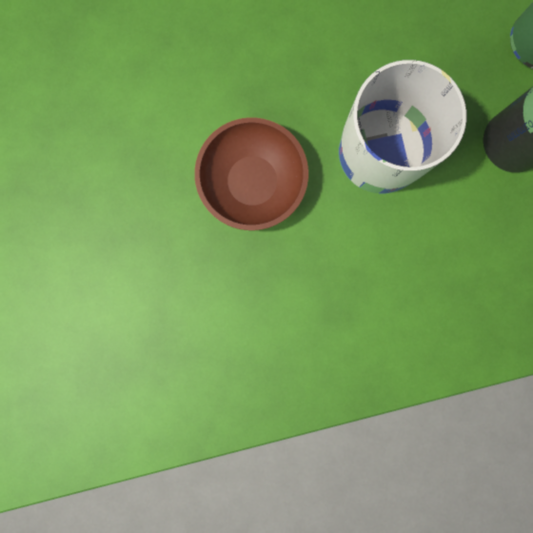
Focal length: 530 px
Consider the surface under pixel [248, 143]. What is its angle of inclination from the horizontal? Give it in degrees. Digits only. 37
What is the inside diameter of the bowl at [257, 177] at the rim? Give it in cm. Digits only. 8
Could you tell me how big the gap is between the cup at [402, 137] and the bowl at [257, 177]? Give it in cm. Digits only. 3
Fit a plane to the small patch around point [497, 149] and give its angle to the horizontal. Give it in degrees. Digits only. 90
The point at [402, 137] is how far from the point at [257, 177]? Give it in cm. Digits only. 12
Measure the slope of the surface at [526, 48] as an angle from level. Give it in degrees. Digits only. 90
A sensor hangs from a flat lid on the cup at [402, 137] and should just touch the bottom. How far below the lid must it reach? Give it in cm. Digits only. 9
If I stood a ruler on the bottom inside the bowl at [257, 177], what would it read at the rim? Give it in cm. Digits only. 3
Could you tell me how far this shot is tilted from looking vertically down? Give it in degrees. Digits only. 3
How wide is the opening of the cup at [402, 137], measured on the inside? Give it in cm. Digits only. 7
